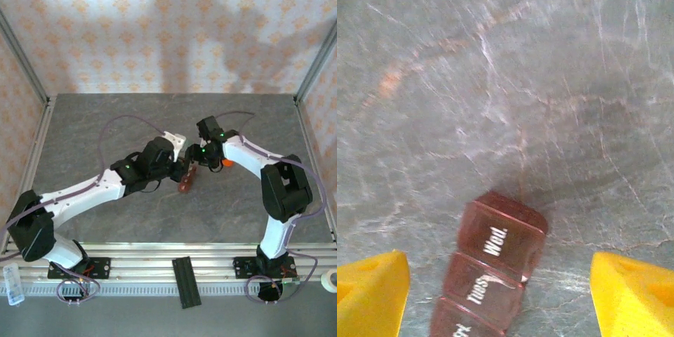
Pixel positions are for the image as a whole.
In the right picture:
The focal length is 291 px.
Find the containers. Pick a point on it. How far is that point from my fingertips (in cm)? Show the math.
Where the fingertips would meet: pixel (499, 265), depth ≈ 9.3 cm
Containers: pixel (494, 272), depth ≈ 13.6 cm
Ahead = object depth − fingertip depth = 13.6 − 9.3 = 4.3 cm
Right of the fingertips ≈ -0.2 cm
Down from the fingertips ≈ 1.9 cm
Distance = √(ahead² + right² + down²) = √(4.3² + (-0.2)² + 1.9²) = 4.7 cm
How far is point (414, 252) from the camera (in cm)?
17.9
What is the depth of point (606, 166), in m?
0.13
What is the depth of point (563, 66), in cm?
13.2
